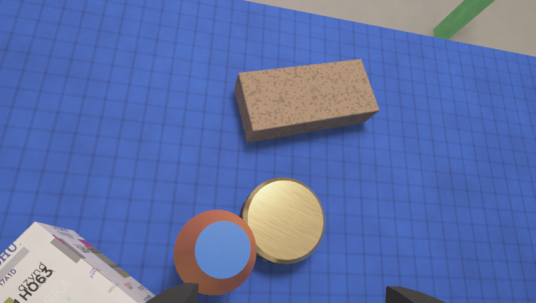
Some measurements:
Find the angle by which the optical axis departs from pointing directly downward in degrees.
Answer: 21
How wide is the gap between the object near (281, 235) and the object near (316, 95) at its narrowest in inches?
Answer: 2.0
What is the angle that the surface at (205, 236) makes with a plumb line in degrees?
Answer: 90
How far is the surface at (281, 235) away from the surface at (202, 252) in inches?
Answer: 6.1
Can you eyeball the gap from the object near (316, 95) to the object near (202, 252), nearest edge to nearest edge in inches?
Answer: 3.9
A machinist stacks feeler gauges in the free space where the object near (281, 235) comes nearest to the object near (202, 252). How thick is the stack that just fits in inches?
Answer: 0.4
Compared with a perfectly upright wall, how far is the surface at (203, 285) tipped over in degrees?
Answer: 24
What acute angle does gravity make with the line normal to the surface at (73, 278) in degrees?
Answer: 0
